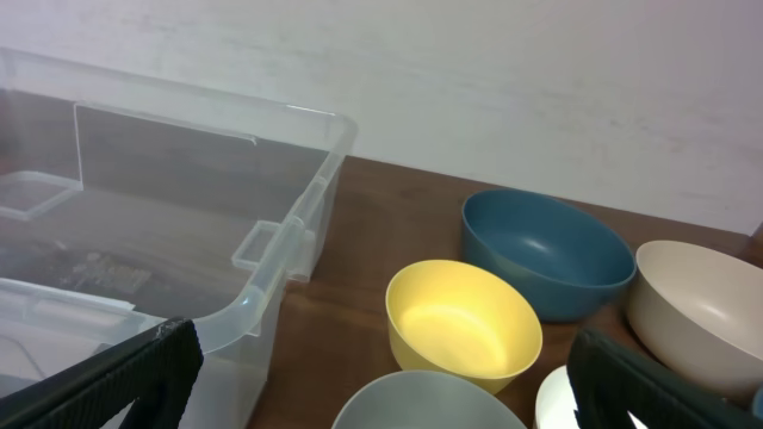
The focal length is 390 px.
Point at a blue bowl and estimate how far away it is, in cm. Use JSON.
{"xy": [533, 240], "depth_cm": 45.0}
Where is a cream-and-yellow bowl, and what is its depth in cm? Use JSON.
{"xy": [465, 325], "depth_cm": 33.9}
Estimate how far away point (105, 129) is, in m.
0.386
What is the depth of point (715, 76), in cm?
50.3
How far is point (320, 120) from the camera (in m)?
0.354
